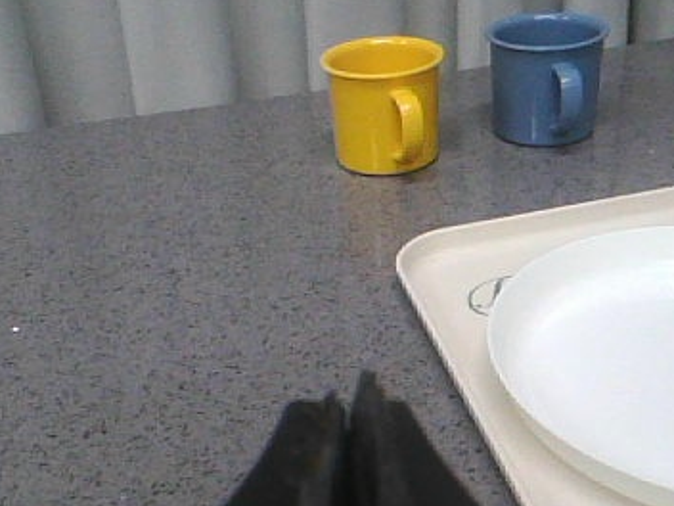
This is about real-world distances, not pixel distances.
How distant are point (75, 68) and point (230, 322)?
0.34 meters

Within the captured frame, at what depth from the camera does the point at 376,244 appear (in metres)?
0.52

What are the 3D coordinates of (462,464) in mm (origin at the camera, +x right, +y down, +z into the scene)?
(49, 82, 364)

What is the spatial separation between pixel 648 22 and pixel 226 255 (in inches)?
18.39

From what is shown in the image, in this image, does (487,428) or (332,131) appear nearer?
(487,428)

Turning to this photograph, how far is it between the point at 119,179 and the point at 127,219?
63 mm

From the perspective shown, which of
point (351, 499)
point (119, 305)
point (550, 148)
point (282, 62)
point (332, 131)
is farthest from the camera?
point (282, 62)

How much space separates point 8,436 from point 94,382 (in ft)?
0.14

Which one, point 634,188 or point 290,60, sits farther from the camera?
point 290,60

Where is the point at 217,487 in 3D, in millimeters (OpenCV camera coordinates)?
(-45, 89, 356)

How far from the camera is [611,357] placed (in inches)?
15.93

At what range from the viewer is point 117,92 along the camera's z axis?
0.73 m

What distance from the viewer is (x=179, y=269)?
511 mm

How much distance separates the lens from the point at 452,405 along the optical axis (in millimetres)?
388

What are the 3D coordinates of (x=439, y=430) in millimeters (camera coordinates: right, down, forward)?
(41, 71, 375)

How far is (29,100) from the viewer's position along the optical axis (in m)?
0.71

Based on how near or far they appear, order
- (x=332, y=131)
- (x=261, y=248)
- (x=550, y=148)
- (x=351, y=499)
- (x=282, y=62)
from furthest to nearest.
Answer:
(x=282, y=62), (x=332, y=131), (x=550, y=148), (x=261, y=248), (x=351, y=499)

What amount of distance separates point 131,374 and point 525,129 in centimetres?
32.0

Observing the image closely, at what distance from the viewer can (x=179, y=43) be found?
70.9cm

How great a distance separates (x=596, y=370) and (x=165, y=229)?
10.66 inches

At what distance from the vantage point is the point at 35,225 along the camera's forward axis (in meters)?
0.57

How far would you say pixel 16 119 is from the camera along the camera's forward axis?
0.71 m

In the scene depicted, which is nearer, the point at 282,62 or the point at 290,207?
the point at 290,207
